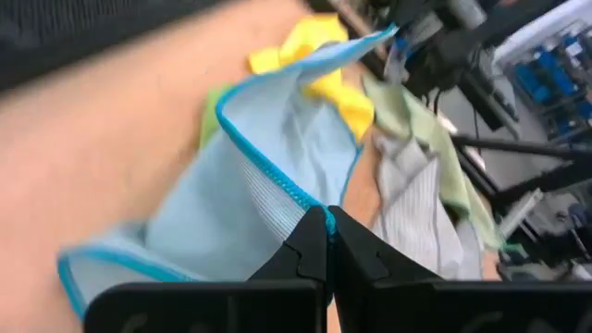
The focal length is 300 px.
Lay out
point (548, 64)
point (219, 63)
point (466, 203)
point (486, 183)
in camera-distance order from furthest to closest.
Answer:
point (548, 64), point (486, 183), point (466, 203), point (219, 63)

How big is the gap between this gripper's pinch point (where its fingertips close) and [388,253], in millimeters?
42

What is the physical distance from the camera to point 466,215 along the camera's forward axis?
1.719 ft

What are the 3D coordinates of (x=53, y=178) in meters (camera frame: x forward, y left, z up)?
(0.217, 0.180, -0.007)

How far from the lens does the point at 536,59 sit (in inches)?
177.34

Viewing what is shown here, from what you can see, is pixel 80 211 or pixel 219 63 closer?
pixel 80 211

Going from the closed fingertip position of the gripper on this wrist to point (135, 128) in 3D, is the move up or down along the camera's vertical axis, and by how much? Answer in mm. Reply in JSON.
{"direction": "up", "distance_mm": 57}

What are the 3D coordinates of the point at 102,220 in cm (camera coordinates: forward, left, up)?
(22.5, 14.8, -3.8)

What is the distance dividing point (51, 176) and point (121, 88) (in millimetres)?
105

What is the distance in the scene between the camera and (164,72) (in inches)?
12.58

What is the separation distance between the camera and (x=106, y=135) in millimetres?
254

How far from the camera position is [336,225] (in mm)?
88

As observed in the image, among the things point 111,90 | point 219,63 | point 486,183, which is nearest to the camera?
point 111,90

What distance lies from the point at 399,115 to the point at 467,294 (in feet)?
1.93

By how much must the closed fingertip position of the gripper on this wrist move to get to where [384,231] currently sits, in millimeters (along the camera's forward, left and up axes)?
(294, -106, -64)

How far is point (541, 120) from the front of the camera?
4.66 meters

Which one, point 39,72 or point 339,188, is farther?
point 339,188

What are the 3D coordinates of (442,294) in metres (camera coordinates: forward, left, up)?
(0.035, -0.017, -0.015)

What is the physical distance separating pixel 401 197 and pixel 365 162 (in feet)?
0.26

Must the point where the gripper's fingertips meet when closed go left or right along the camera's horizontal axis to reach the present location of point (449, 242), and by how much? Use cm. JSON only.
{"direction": "right", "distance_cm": 20.9}

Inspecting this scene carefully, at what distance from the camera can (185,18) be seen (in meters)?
0.38

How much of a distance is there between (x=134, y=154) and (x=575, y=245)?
102.0cm

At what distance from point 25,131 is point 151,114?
0.10 metres

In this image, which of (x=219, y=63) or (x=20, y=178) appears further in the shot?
(x=219, y=63)

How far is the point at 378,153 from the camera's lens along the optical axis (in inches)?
20.22

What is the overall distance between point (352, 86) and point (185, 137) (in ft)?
1.23

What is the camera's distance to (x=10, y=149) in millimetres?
209
